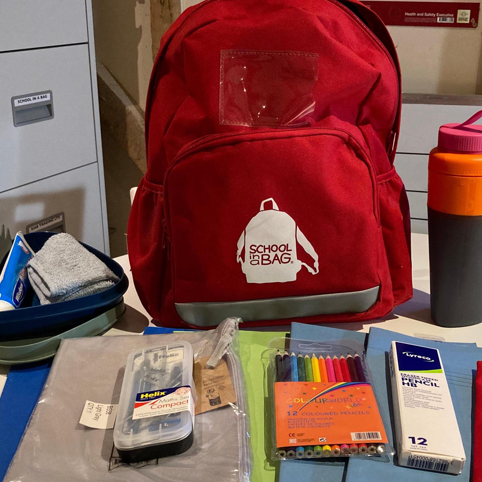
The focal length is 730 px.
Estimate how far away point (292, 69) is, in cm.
72.7
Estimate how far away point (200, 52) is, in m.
0.727
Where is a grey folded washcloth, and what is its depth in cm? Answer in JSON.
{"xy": [67, 271], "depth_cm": 75.0}
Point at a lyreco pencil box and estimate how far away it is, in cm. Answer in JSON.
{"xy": [425, 410], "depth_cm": 60.6}
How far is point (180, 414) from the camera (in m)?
0.569
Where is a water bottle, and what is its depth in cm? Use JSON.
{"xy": [464, 217], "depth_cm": 71.9}
